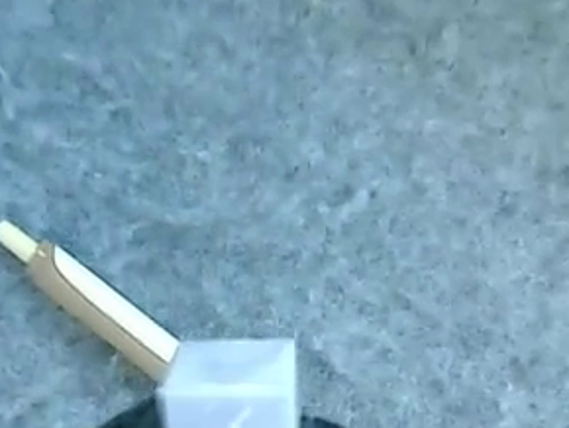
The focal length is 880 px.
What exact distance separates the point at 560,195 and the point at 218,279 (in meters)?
0.09

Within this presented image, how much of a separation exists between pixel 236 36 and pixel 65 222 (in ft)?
0.22

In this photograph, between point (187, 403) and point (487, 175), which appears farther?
point (487, 175)

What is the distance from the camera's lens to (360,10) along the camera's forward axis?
0.24 metres

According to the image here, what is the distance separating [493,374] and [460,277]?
2.7 centimetres

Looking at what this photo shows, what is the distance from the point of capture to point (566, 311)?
0.23m

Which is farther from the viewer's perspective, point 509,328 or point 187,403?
point 509,328

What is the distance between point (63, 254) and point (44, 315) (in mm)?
18

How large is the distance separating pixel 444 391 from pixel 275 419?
130mm

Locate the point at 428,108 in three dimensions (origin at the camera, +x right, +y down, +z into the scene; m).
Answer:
(0.038, -0.028, 0.236)

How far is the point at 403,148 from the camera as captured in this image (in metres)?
0.23

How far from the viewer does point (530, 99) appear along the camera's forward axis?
0.24 m

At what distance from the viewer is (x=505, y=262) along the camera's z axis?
0.23 meters

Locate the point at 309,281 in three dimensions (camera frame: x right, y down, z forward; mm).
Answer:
(6, 18, 232)

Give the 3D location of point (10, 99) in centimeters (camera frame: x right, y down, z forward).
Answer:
(-7.2, -3.0, 23.6)

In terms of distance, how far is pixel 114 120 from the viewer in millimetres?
235

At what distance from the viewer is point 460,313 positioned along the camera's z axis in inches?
9.11

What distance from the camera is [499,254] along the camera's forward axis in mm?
233

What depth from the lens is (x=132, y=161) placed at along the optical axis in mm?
234

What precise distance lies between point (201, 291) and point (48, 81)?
0.07 metres
